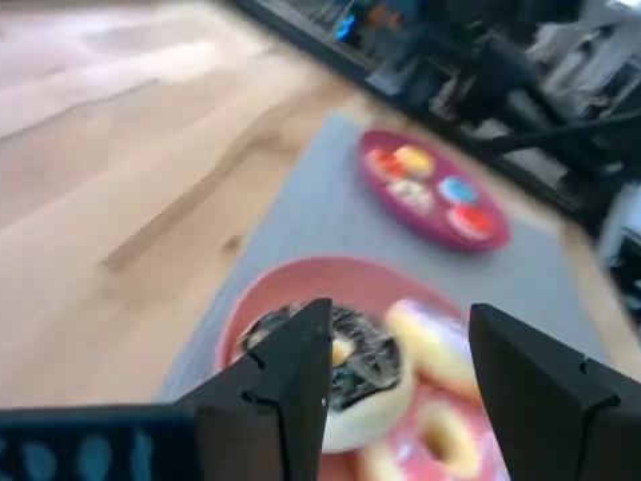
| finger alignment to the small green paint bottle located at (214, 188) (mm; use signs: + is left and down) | No small green paint bottle in view |
